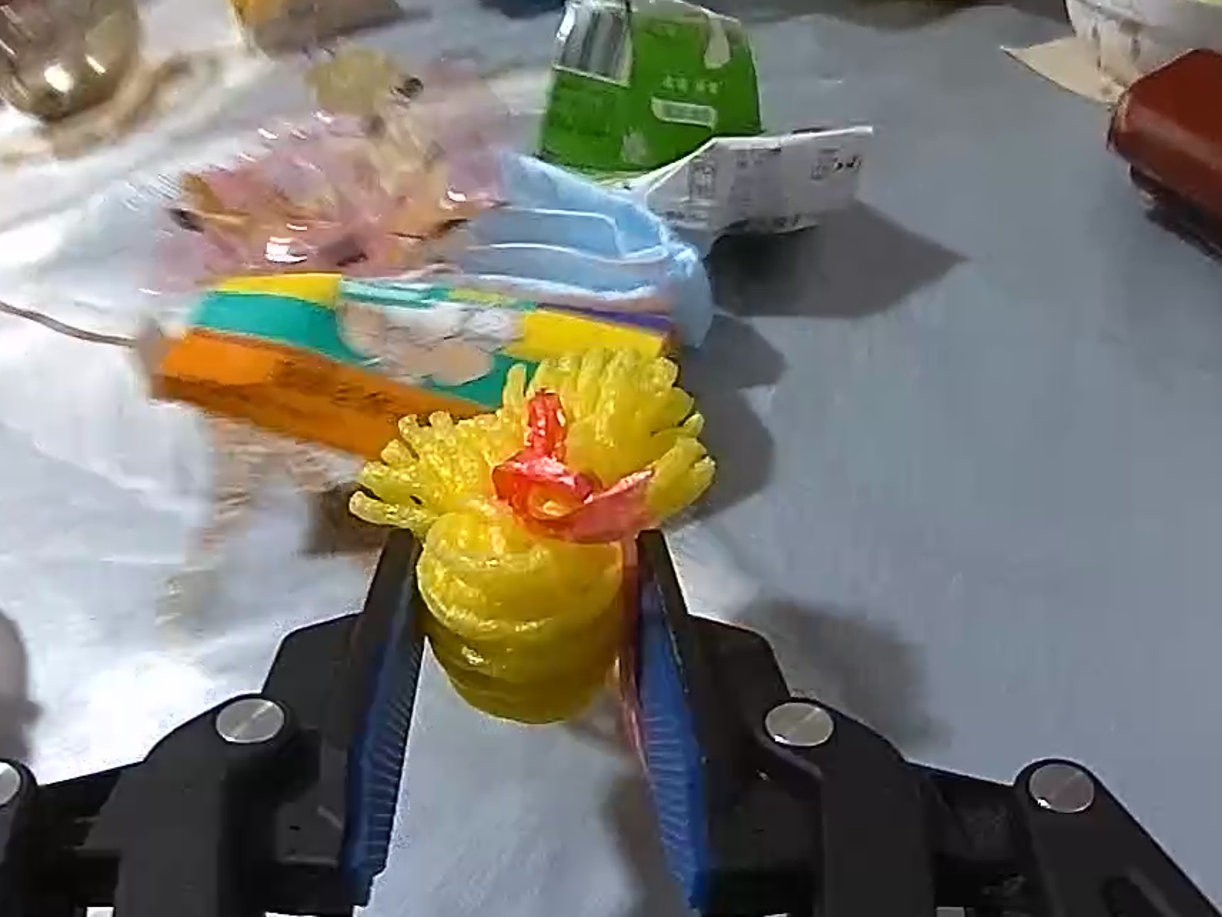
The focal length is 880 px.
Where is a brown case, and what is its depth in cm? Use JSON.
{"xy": [1209, 120], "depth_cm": 20.7}
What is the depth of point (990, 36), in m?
0.372
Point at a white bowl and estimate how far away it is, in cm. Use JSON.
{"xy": [1131, 23], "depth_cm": 28.5}
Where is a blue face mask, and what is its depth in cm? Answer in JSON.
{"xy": [560, 236], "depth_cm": 21.3}
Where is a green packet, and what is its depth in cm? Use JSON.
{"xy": [654, 74], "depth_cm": 27.1}
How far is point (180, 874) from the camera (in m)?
0.055
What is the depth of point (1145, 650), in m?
0.134
